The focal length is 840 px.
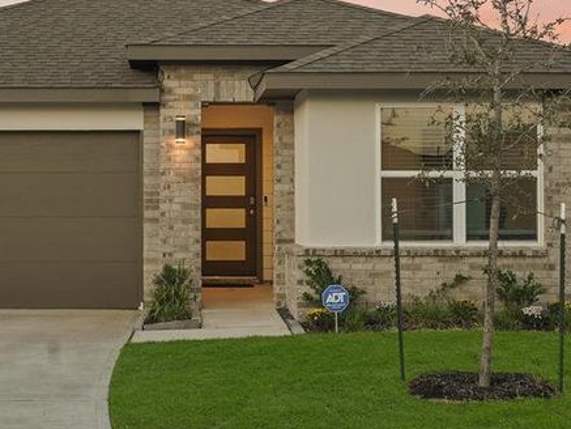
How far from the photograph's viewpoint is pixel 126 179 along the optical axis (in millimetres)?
11952

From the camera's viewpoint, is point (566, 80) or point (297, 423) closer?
point (297, 423)

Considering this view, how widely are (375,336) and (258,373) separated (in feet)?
6.52

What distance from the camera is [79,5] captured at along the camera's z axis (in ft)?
47.7

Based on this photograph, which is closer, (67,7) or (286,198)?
(286,198)

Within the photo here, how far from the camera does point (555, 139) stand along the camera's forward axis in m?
10.8

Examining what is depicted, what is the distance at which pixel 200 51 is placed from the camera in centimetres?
1112

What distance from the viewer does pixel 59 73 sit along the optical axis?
39.2 ft

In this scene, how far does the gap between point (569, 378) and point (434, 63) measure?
4.33 metres

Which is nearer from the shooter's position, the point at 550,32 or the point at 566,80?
the point at 550,32

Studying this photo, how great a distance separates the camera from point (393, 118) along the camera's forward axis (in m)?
10.6

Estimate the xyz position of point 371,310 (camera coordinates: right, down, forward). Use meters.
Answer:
(1.01, 1.15, 10.46)

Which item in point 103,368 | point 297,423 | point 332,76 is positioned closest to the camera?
point 297,423

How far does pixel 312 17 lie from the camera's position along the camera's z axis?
487 inches

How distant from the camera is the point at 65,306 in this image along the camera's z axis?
11927 millimetres

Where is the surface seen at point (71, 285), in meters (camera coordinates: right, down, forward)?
(-3.08, 1.03, 11.91)

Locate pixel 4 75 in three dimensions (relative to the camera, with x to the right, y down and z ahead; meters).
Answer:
(-4.06, -2.02, 11.76)

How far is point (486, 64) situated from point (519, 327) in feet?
12.9

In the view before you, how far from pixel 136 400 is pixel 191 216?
15.6 ft

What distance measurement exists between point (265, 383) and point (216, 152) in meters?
7.47

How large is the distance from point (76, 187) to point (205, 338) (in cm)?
346

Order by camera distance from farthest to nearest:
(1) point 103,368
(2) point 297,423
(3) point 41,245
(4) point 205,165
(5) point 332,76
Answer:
(4) point 205,165 > (3) point 41,245 > (5) point 332,76 > (1) point 103,368 > (2) point 297,423

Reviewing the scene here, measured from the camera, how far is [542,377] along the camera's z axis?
7.52 m
